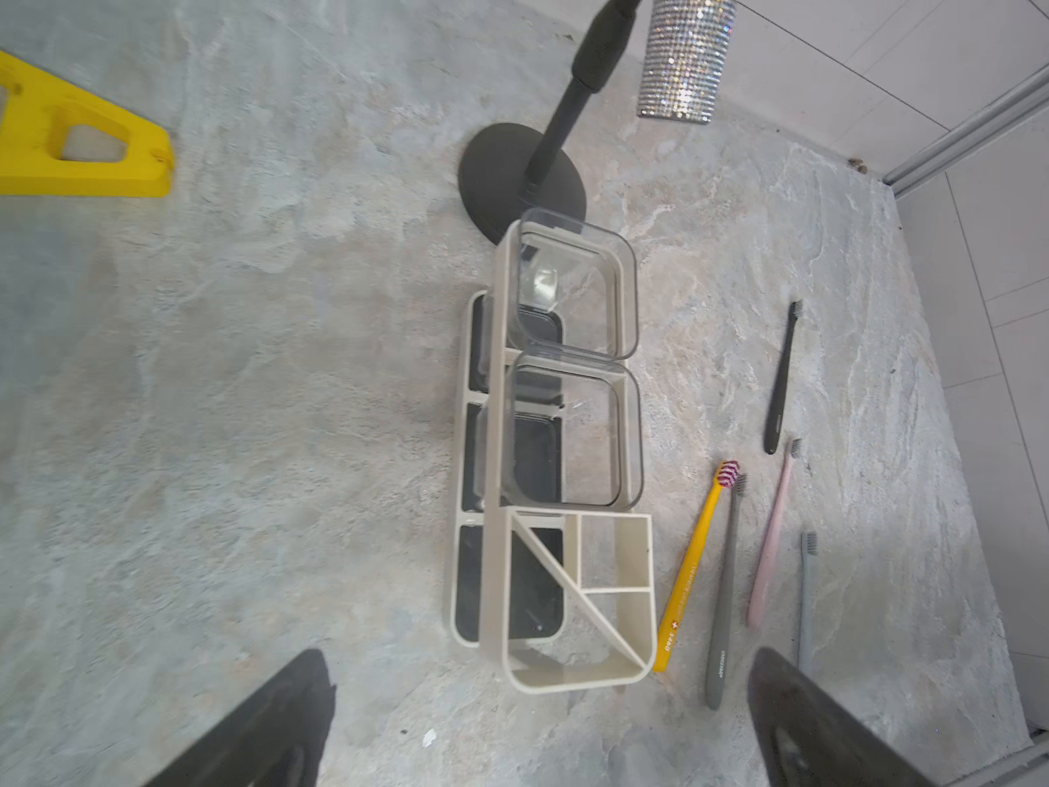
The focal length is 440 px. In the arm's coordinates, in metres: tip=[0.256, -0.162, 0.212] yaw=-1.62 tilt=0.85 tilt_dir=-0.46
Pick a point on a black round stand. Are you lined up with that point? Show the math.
Black round stand: at (495, 157)
Where the gripper would land if lowered straight down: (405, 593)
Offset right in the picture ≈ 0.040 m
Offset up in the picture ≈ 0.305 m
Picture right, in the arm's axes = (cos(yaw), sin(yaw)) = (cos(-1.62), sin(-1.62)) = (-0.049, -0.999)
Picture up, in the arm's axes = (-sin(yaw), cos(yaw)) = (0.999, -0.049)
Move = offset right · picture right + offset up · picture up = 0.040 · (-0.049, -0.999) + 0.305 · (0.999, -0.049) = (0.303, -0.055) m
Goal = tip + move = (0.256, -0.162) + (0.303, -0.055) = (0.559, -0.217) m
Length of the move = √(0.303² + (-0.055)²) = 0.308 m
Lined up (within 0.02 m)? 0.308 ≥ 0.02, so no
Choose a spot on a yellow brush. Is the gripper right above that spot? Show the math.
Yellow brush: at (727, 473)
Where the gripper would land if lowered straight down: (405, 593)
Offset right in the picture ≈ 0.262 m
Offset up in the picture ≈ 0.083 m
Picture right, in the arm's axes = (cos(yaw), sin(yaw)) = (cos(-1.62), sin(-1.62)) = (-0.049, -0.999)
Picture up, in the arm's axes = (-sin(yaw), cos(yaw)) = (0.999, -0.049)
Move = offset right · picture right + offset up · picture up = 0.262 · (-0.049, -0.999) + 0.083 · (0.999, -0.049) = (0.070, -0.266) m
Goal = tip + move = (0.256, -0.162) + (0.070, -0.266) = (0.326, -0.428) m
Length of the move = √(0.070² + (-0.266)²) = 0.275 m
Lined up (within 0.02 m)? 0.275 ≥ 0.02, so no
